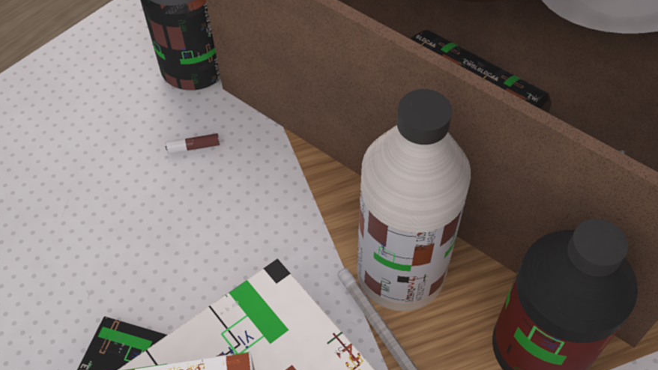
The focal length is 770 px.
closer to camera: the bottle at pixel (411, 204) or point (640, 354)?
bottle at pixel (411, 204)

What's the depth to the battery at pixel (192, 143)? Report lengths in millimetres.
652

Which one is more in the foreground, point (191, 326) or point (56, 358)?
point (191, 326)

